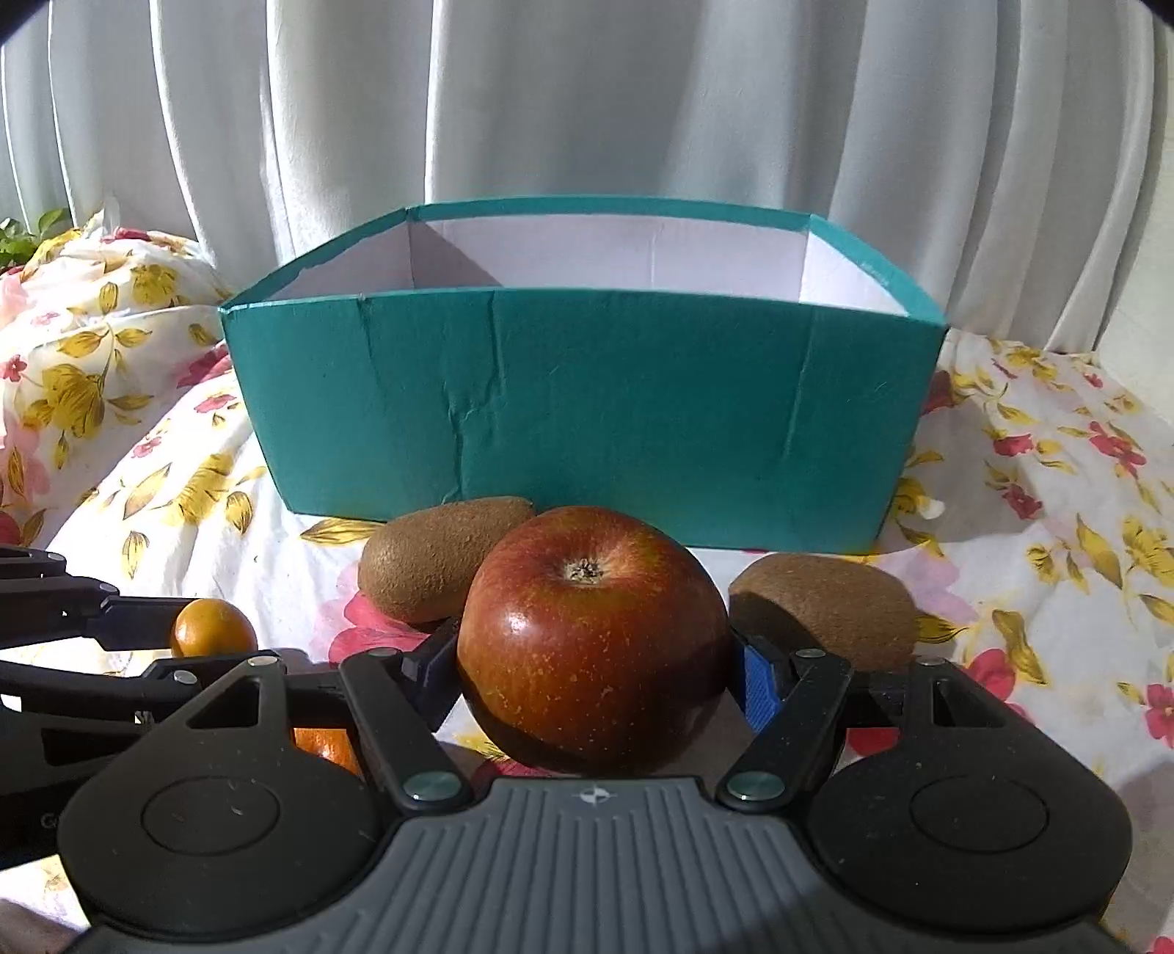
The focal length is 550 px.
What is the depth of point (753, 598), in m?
0.17
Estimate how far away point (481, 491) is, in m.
0.21
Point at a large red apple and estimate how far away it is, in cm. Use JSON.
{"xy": [593, 643], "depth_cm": 9.5}
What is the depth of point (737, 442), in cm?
18.8
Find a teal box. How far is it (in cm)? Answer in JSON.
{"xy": [711, 372], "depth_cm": 17.2}
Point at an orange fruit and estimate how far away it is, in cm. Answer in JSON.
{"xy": [210, 627], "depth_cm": 12.8}
